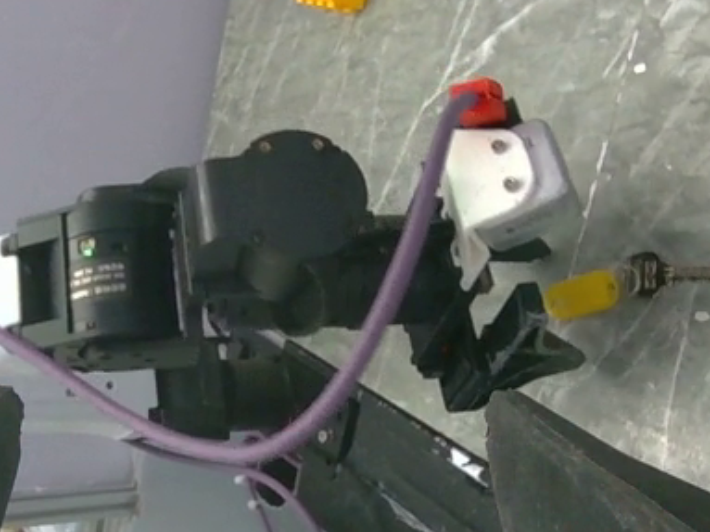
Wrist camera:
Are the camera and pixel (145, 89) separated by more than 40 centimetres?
yes
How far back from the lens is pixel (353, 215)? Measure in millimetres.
319 millimetres
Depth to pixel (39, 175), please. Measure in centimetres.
82.6 centimetres
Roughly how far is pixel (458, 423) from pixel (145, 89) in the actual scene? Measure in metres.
0.527 metres
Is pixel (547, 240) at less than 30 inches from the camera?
yes
